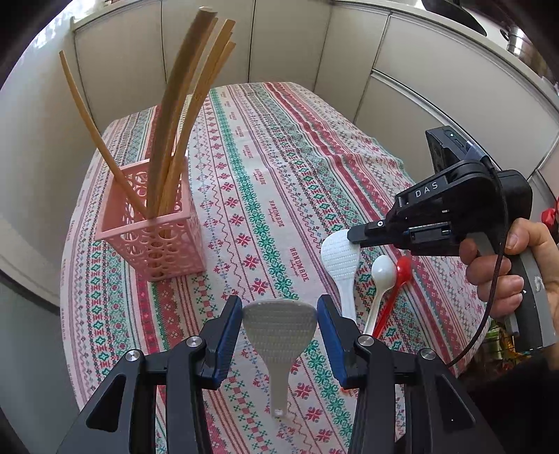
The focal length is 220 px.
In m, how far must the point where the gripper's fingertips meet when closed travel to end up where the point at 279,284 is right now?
0.093

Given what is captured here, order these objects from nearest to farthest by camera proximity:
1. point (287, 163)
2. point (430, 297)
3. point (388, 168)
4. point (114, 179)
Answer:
point (114, 179)
point (430, 297)
point (287, 163)
point (388, 168)

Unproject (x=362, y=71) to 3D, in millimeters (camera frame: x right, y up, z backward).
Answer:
(364, 780, -679)

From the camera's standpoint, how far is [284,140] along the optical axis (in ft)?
1.189

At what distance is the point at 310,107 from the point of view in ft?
1.491

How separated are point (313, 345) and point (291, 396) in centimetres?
5.6

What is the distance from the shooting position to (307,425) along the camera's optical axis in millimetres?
152

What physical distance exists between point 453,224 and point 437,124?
0.678 metres

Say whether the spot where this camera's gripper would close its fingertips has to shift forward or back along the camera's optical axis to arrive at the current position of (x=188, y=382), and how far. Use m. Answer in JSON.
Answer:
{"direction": "back", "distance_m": 0.078}

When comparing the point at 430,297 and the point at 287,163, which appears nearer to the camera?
the point at 430,297

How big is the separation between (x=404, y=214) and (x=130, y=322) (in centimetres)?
28.0

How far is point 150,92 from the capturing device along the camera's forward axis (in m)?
0.667

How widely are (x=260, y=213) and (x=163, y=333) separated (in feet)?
0.587

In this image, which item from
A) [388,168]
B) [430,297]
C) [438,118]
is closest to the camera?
[430,297]

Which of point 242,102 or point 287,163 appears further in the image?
point 242,102

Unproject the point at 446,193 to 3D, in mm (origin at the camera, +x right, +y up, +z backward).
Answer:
(122, 38, -121)

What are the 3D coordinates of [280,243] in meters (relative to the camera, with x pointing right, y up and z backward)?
(0.000, 0.002, -0.248)

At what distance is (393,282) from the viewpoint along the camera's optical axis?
23.2 cm

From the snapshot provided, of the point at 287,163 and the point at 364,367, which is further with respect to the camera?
the point at 287,163

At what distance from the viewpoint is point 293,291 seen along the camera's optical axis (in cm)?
22.1

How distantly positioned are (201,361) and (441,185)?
7.07 inches

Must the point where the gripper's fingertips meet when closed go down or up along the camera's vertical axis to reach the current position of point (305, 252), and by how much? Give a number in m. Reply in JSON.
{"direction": "up", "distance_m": 0.027}

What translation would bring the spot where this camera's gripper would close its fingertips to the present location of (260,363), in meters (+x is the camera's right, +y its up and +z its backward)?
(-0.019, -0.076, -0.050)

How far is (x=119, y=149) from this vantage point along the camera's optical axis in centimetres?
31.4

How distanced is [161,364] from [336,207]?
0.273 m

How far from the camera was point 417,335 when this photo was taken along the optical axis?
0.687ft

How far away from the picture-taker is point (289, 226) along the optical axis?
0.857ft
